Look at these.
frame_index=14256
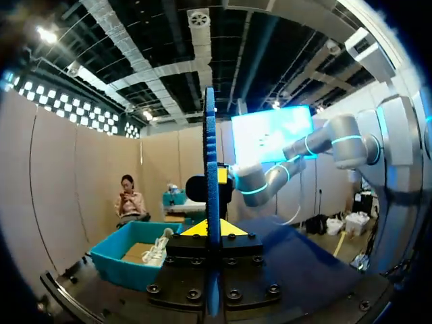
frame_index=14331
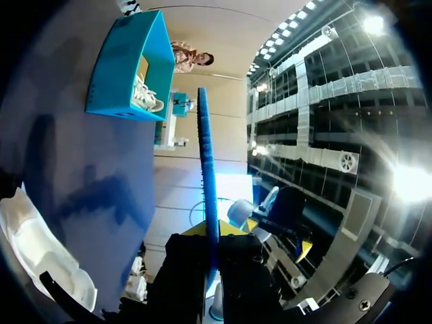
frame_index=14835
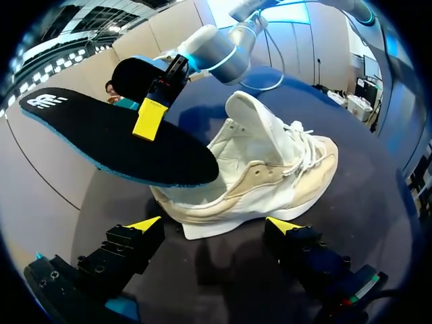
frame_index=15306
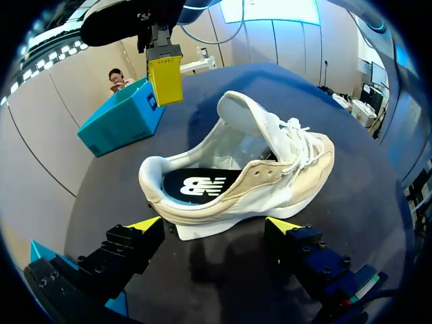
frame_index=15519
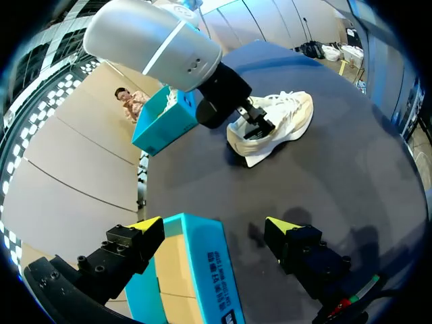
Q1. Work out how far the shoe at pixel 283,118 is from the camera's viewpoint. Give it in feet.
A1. ~1 ft

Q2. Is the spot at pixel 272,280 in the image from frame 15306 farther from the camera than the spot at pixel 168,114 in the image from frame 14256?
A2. no

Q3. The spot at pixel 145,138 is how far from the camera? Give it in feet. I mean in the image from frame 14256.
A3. ~8 ft

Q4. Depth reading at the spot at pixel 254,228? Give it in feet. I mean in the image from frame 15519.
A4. ~1 ft

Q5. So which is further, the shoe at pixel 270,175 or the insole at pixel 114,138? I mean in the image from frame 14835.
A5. the shoe

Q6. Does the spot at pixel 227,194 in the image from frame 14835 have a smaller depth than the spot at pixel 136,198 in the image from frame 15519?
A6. yes

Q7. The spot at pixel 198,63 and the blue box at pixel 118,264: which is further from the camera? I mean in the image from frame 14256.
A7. the spot at pixel 198,63

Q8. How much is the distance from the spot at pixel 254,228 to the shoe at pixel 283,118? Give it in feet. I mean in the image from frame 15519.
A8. ~1 ft

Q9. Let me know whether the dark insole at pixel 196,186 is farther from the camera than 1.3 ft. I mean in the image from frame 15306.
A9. no

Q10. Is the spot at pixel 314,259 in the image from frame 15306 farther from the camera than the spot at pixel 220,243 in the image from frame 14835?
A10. no

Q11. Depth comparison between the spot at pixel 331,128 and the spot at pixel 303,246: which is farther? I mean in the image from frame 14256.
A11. the spot at pixel 303,246

